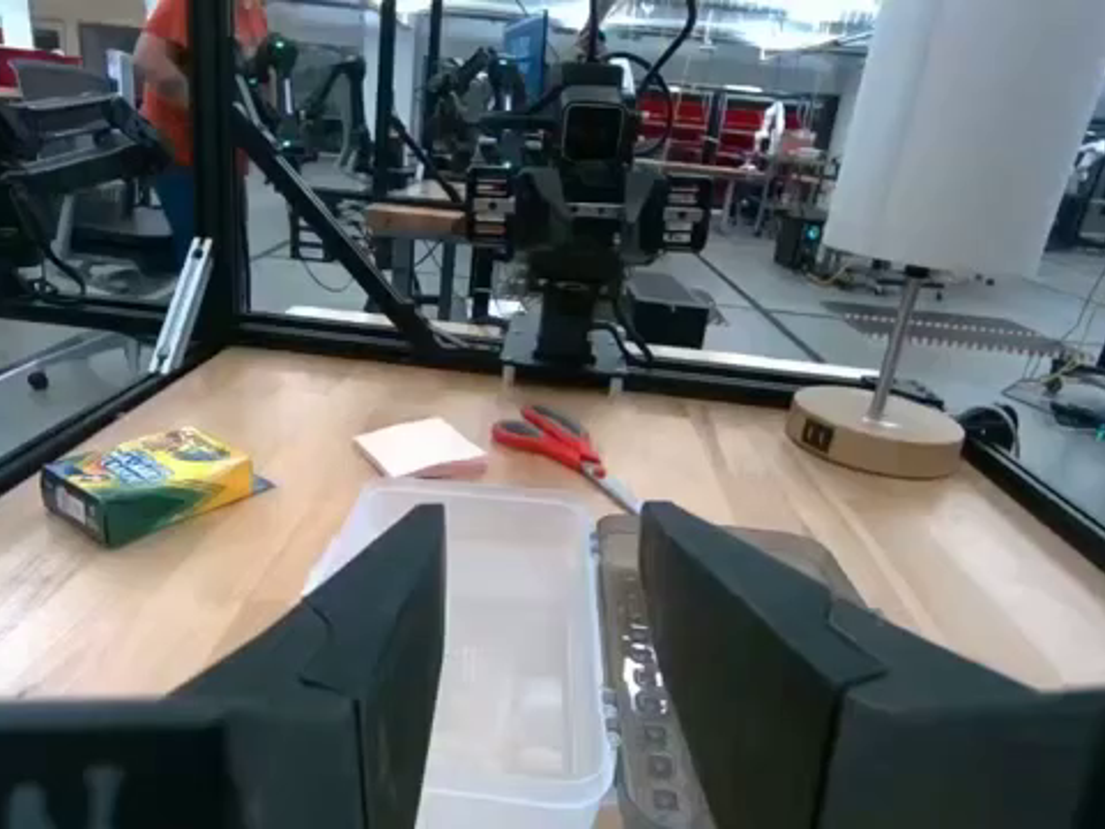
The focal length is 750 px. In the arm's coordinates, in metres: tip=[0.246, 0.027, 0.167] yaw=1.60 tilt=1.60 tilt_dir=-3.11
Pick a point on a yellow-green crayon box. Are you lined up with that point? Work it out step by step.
Yellow-green crayon box: pixel (169, 475)
Going straight down, the gripper lands: below the picture
Error right in the picture ≈ -0.187 m
Error up in the picture ≈ 0.312 m
Picture right, in the arm's axes = (cos(yaw), sin(yaw)) = (cos(1.60), sin(1.60)) = (-0.029, 1.000)
Picture up, in the arm's axes = (-sin(yaw), cos(yaw)) = (-1.000, -0.029)
Move = error right × picture right + error up × picture up = -0.187 × (-0.029, 1.000) + 0.312 × (-1.000, -0.029) = (-0.307, -0.196) m
Goal = tip + move = (0.246, 0.027) + (-0.307, -0.196) = (-0.061, -0.169) m
Length of the move = √((-0.307)² + (-0.196)²) = 0.364 m
Lined up (within 0.02 m)? 0.364 ≥ 0.02, so no
